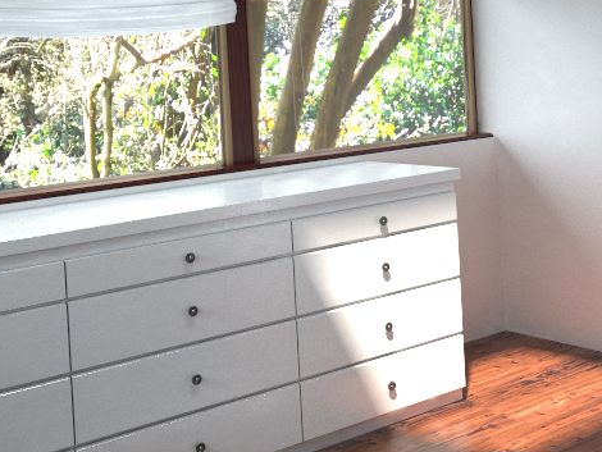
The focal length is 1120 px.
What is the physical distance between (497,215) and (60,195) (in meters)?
2.10

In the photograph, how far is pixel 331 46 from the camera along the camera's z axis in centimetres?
468

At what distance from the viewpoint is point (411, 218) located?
4.08m

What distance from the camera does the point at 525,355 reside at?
4847 mm

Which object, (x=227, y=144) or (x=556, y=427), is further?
(x=227, y=144)

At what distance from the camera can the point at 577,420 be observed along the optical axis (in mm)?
4014

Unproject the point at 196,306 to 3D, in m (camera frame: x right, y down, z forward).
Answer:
(-0.32, 0.24, 3.60)

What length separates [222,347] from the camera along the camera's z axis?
3666mm

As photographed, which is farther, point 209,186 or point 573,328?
point 573,328

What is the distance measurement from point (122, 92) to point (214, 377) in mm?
1141

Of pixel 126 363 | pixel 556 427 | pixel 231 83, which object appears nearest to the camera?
pixel 126 363

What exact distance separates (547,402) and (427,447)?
0.60 meters

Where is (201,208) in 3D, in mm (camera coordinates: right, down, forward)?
(-307, -62, 3601)

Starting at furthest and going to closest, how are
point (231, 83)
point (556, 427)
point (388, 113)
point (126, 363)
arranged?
1. point (388, 113)
2. point (231, 83)
3. point (556, 427)
4. point (126, 363)

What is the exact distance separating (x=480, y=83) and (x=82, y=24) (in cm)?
200

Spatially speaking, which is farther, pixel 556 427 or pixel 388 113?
pixel 388 113

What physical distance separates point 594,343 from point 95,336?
2.33 metres

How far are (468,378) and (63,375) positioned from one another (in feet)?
5.96

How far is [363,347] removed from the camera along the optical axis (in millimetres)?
3999

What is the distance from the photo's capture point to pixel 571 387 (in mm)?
4372

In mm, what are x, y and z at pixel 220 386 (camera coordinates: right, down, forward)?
(-242, 491, 3679)

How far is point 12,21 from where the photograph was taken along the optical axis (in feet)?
12.5

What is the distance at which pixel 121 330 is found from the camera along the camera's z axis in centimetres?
346
